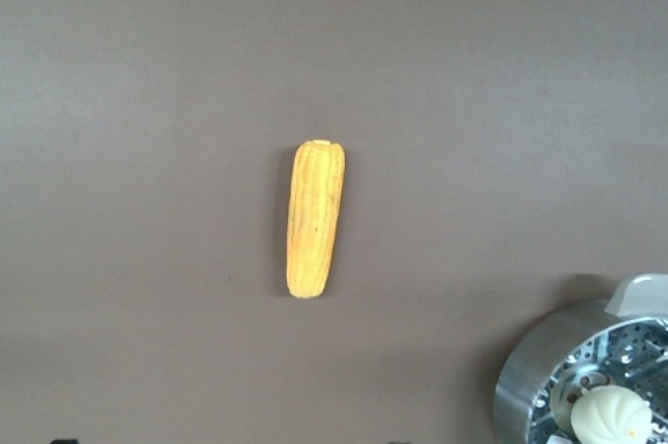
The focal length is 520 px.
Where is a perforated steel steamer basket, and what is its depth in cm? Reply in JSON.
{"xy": [636, 343], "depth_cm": 57.5}
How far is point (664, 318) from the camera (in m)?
0.503
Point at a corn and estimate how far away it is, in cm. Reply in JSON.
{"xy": [318, 163], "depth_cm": 49.6}
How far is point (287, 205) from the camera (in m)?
0.547
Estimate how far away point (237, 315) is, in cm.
56.8
